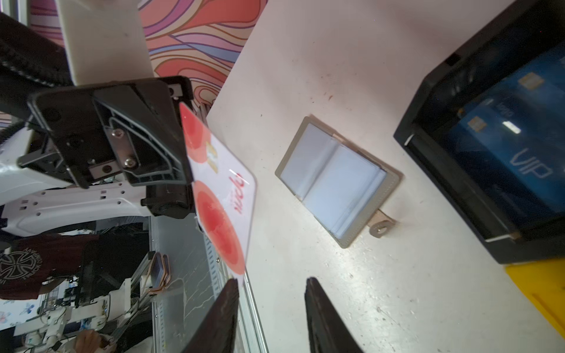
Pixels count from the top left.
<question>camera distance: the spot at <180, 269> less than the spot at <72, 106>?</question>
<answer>no</answer>
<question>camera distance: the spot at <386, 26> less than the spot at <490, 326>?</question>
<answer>no</answer>
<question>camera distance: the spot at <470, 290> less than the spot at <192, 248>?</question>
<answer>yes</answer>
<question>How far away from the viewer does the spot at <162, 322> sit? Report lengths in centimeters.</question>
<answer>Close to 61.9 centimeters.</answer>
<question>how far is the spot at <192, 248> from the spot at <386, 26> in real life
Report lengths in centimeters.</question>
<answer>Just about 59.0 centimeters.</answer>
